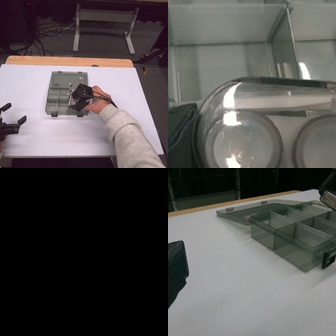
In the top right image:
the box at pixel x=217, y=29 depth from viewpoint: 157 millimeters.
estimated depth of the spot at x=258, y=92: 86 millimeters.
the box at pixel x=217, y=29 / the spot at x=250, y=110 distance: 84 millimeters.
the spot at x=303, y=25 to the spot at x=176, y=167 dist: 121 millimeters.
